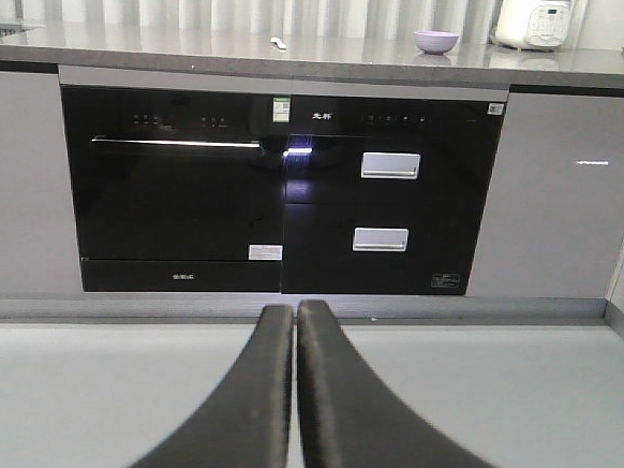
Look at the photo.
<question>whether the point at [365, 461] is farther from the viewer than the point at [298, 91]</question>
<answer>Nope.</answer>
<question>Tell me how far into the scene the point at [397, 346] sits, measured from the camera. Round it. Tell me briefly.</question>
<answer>Roughly 1.6 m from the viewpoint.</answer>
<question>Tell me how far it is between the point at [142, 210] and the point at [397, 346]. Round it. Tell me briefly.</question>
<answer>Straight line: 0.8 m.</answer>
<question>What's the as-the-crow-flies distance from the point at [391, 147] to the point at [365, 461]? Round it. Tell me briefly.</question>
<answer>About 1.4 m apart.</answer>
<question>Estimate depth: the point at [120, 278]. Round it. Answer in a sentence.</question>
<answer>The point at [120, 278] sits about 1.6 m away.</answer>
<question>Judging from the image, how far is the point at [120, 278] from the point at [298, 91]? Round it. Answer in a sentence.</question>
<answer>It's about 0.8 m.</answer>
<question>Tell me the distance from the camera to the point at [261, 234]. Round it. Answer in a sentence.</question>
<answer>I'd say 1.5 m.</answer>
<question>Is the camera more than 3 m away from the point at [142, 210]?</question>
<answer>Nope.</answer>
